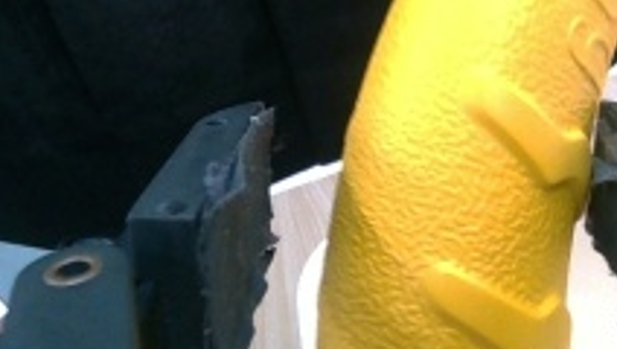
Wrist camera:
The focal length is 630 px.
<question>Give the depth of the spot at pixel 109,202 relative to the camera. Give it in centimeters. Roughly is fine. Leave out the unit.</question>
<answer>135</answer>
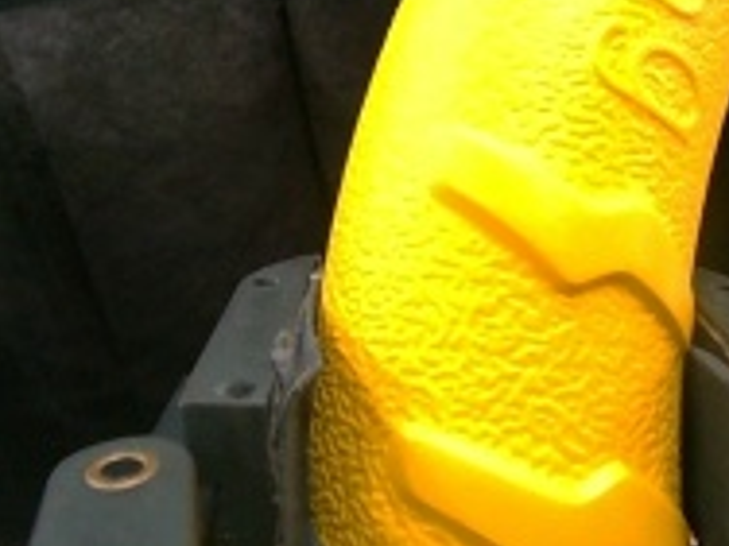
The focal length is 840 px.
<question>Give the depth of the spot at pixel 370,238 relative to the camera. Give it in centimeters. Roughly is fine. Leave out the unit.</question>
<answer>9</answer>
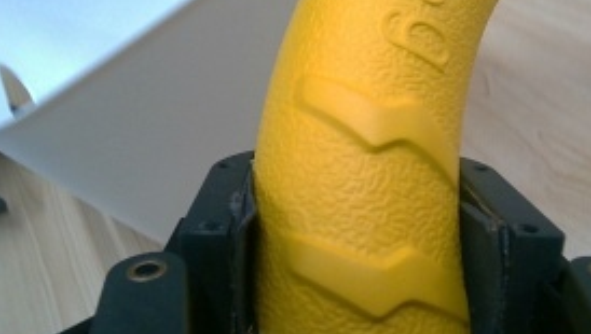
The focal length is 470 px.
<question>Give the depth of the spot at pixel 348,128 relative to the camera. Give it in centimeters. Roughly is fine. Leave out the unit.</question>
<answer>8</answer>
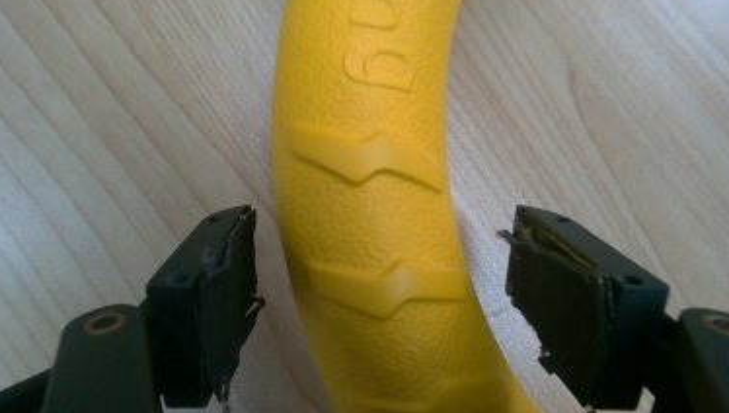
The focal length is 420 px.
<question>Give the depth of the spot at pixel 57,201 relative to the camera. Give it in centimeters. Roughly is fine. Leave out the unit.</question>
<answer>11</answer>
